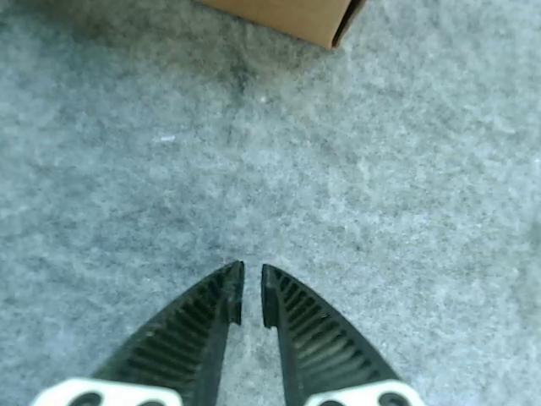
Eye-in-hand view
- Could you estimate how far pixel (312, 55) is from the camera? (in cm)
- 14.4 cm.
- How far does the camera sit from pixel (273, 100)? (in cm)
- 14.1 cm.
- How far apart, point to point, are pixel (54, 233) and pixel (9, 218)? (in cm)
- 1.5 cm.
- So how far away from us is pixel (54, 233) in this picture? (in cm)
- 12.8 cm.
- the depth at pixel (339, 196)? (in cm)
- 13.9 cm.
